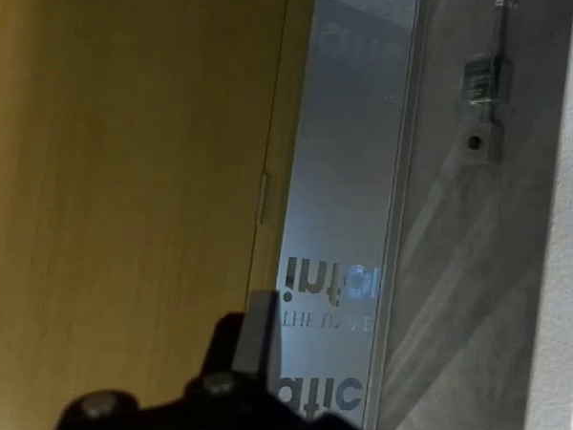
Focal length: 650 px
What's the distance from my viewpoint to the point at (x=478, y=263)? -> 137.3 cm
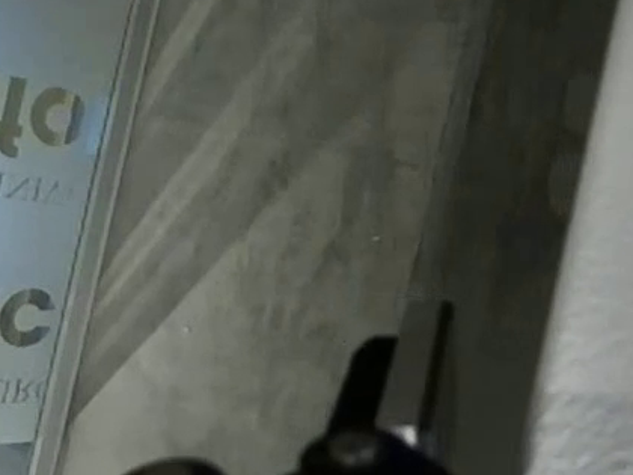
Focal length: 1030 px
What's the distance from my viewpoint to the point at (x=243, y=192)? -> 137.0 cm
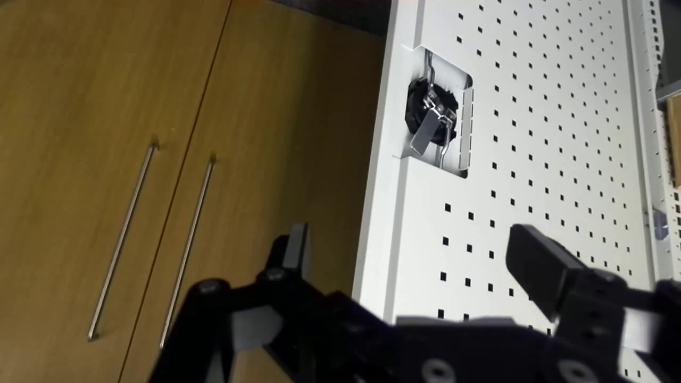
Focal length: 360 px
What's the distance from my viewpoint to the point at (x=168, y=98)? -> 140.7 cm
